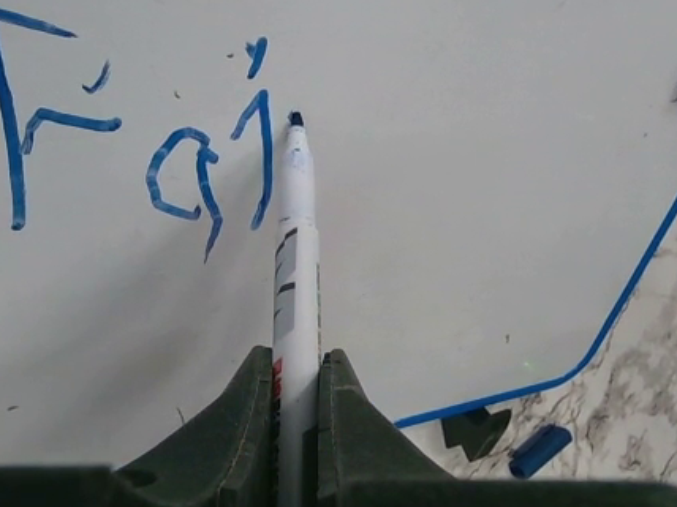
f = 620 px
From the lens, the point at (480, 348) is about 258 millimetres away.
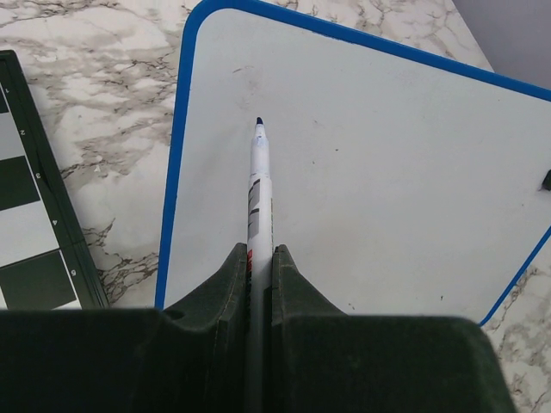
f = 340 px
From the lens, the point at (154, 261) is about 262 millimetres away.
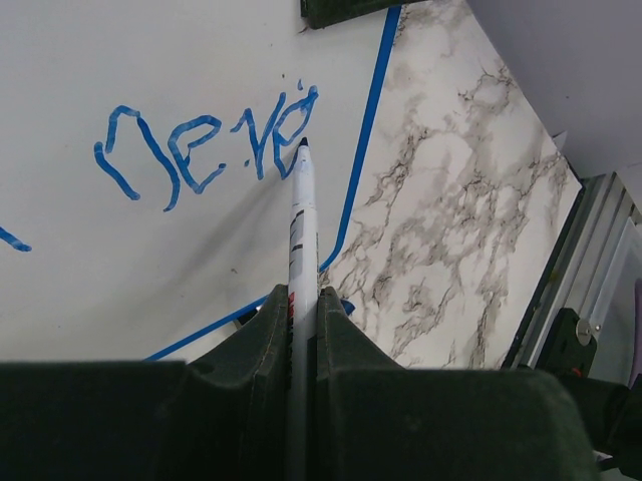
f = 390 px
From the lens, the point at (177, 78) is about 105 millimetres away.
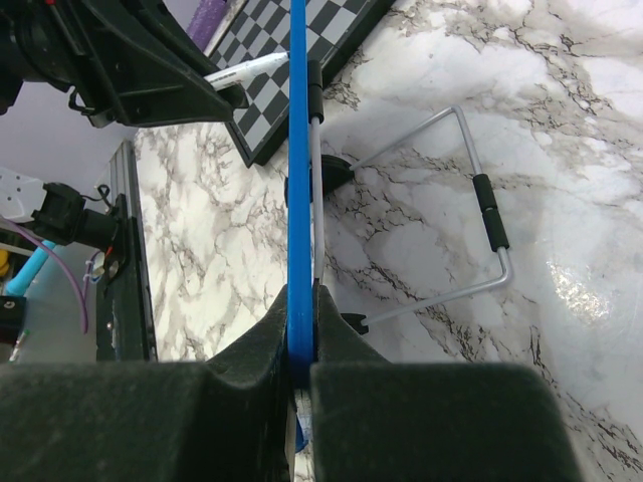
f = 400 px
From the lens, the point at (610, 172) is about 220 millimetres away.
